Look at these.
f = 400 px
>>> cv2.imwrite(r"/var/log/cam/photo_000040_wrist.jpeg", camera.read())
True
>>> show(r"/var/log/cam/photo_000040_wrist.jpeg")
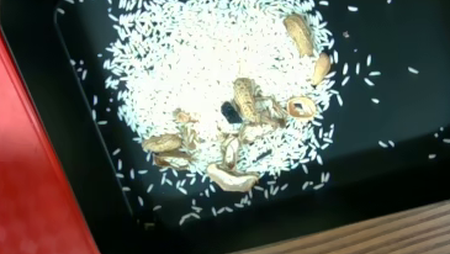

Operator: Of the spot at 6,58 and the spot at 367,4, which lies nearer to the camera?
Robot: the spot at 367,4
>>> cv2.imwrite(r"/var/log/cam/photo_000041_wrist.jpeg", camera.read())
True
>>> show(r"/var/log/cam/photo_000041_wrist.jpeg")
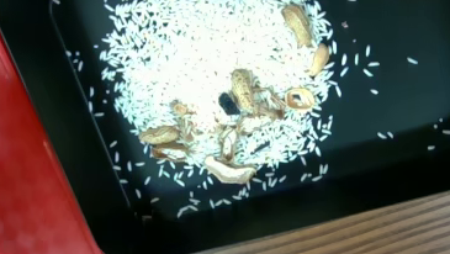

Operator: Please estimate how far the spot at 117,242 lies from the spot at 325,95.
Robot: approximately 6.3 inches
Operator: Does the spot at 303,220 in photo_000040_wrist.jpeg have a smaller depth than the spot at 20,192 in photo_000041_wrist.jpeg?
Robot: yes
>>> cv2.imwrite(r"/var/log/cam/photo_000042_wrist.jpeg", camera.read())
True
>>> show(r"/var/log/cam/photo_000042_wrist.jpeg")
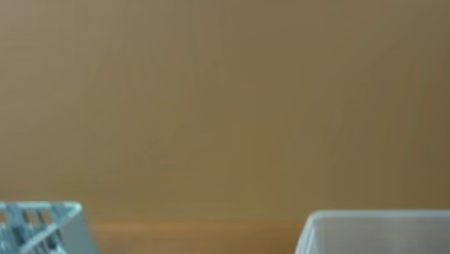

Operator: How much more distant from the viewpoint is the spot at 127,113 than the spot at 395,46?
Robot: approximately 5.4 inches
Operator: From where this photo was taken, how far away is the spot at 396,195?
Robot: approximately 24.3 inches
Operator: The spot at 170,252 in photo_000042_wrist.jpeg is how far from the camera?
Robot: approximately 24.9 inches
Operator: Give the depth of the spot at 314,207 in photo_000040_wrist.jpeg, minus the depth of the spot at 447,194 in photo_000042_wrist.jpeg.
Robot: -13.6 inches
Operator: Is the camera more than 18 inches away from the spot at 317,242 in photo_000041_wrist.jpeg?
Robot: no
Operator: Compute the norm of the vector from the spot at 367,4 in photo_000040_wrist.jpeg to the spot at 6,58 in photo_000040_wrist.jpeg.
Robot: approximately 9.0 inches
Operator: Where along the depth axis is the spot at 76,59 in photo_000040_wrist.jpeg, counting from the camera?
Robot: approximately 10.3 inches
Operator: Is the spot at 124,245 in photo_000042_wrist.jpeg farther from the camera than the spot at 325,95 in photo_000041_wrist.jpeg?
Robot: yes
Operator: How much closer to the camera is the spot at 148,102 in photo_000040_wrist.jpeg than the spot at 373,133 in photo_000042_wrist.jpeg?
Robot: 13.5 inches
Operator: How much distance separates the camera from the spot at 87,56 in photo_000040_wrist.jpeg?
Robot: approximately 10.2 inches
